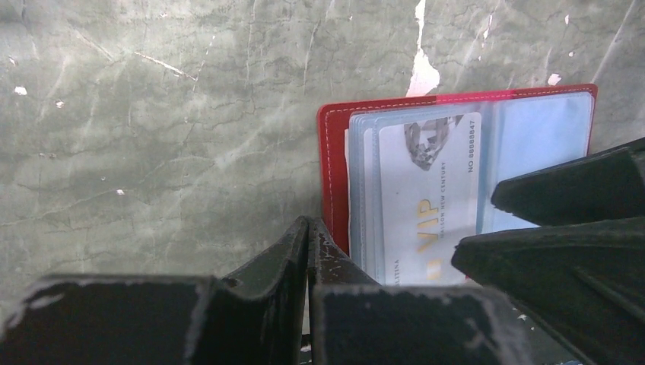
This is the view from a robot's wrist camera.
Q: What's the depth of point x=412, y=119 in this frame (cm)? Roughly is fine.
A: About 14 cm.
Q: Distance between point x=172, y=119 and point x=369, y=71 please
Answer in cm. Roughly is fine.
A: About 8 cm.
Q: How far does the camera sit from point x=369, y=71 (cm)? Roughly is fine.
A: About 14 cm.
Q: Range to point x=602, y=16 (cm)? Roughly is fine.
A: About 17 cm.
